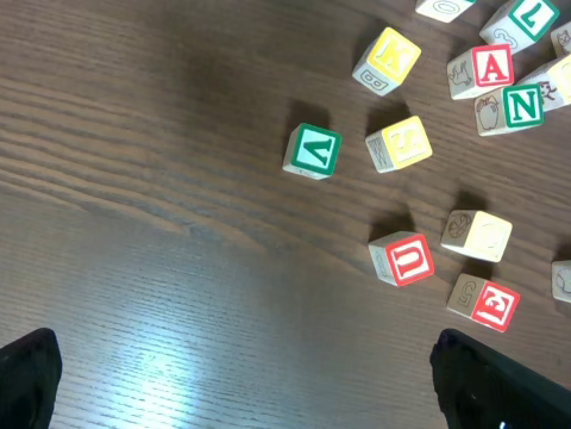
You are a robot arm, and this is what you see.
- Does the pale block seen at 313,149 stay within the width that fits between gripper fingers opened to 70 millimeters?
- Yep.
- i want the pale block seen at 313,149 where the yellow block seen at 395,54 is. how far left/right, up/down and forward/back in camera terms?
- 58 millimeters to the right, 67 millimeters up, 3 millimeters forward.
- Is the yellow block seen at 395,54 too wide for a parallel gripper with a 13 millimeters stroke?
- Yep.
